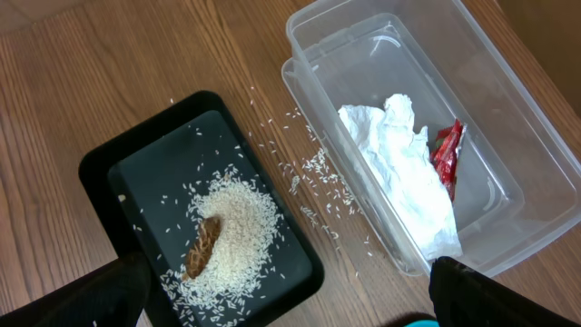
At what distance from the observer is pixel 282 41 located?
1.385 feet

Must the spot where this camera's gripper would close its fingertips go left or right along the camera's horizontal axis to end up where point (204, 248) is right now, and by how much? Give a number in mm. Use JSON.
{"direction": "left", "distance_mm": 99}

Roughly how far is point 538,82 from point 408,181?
27.5 cm

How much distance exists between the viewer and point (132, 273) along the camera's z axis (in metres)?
0.09

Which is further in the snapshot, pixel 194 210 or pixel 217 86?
pixel 217 86

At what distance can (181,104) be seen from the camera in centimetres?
36.7

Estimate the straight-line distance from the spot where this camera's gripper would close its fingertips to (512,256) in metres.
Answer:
0.27

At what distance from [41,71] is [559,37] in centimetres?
70.6

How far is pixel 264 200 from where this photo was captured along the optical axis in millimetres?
373

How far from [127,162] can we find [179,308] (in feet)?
0.63

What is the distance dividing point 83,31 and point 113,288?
477mm

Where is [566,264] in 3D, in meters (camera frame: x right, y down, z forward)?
(0.347, 0.127, 0.370)

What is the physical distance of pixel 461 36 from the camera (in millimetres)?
336

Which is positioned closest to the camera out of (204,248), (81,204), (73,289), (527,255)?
(73,289)

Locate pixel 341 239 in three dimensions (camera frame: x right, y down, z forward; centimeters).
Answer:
(6.3, 9.3, 36.8)

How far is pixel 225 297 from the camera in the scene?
34.9cm

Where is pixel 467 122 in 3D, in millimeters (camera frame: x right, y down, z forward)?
(237, -57, 394)

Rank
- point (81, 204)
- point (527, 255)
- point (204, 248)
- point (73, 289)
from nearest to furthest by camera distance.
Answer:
point (73, 289) < point (527, 255) < point (204, 248) < point (81, 204)

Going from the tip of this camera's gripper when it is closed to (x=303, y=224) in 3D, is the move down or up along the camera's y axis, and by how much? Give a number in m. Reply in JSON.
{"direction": "down", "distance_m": 0.042}

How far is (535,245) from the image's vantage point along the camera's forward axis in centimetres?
26.6

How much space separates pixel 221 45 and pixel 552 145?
41.3cm

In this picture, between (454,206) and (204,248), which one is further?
(454,206)

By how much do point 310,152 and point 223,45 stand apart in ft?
0.65

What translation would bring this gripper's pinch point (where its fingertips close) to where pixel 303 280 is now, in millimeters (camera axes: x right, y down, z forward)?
(15, 106, 261)

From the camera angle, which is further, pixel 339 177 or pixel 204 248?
pixel 339 177

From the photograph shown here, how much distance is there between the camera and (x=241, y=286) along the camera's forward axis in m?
0.35

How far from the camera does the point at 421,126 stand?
0.40 meters
